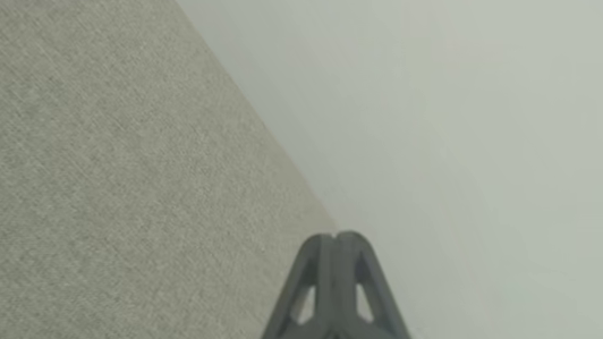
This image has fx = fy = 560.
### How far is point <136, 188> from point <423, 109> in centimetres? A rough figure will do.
43 cm

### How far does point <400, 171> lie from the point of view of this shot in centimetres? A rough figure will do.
66 cm

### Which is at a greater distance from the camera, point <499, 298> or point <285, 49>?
point <499, 298>

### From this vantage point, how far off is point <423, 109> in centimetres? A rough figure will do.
61 cm

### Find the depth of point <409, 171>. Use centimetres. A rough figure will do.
66 cm

